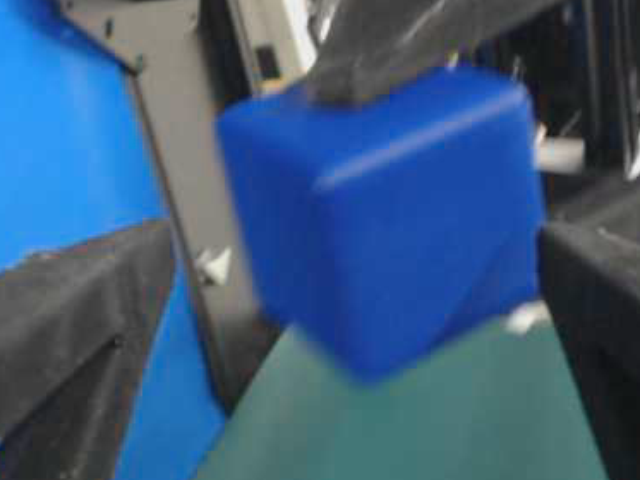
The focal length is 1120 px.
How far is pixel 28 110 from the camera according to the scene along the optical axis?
22.46 inches

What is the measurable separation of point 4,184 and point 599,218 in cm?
38.2

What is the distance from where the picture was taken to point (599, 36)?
0.859 ft

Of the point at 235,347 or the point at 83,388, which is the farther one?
the point at 235,347

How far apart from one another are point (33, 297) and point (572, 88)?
0.634 ft

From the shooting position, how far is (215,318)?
2.412ft

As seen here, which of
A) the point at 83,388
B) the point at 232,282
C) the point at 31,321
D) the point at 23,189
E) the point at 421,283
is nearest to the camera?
the point at 31,321

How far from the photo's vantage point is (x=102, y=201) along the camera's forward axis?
2.055 ft

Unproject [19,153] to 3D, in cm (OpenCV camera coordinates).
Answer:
(-14.9, -4.3, 56.3)

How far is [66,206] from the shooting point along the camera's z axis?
0.597 metres

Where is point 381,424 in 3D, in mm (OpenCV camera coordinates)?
(41, 121, 735)

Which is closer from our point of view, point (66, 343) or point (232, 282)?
point (66, 343)

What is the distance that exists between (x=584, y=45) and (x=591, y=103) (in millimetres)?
14

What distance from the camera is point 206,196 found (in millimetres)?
733

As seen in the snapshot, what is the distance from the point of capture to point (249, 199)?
0.183 metres

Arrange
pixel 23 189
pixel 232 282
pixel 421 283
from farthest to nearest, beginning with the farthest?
1. pixel 232 282
2. pixel 23 189
3. pixel 421 283

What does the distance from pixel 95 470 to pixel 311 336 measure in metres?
0.055

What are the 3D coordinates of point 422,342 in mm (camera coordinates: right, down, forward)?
(16, 16, 177)

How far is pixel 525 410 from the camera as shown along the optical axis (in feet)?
2.391

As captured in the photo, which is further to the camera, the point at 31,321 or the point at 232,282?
the point at 232,282

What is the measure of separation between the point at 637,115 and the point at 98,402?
0.178 meters

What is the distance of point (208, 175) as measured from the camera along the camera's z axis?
0.733m

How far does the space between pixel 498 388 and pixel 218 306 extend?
0.195m
